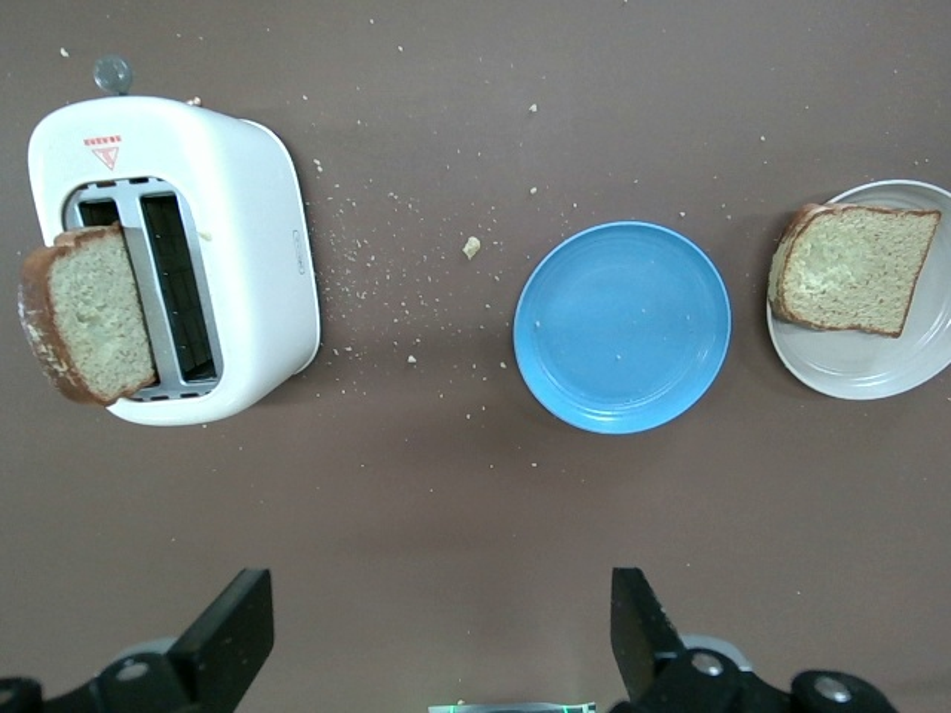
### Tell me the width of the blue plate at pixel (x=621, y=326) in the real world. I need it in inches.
7.8

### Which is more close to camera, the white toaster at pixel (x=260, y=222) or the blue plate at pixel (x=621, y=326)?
white toaster

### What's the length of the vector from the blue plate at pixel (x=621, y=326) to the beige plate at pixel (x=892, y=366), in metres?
0.262

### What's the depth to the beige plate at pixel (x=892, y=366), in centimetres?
54.3

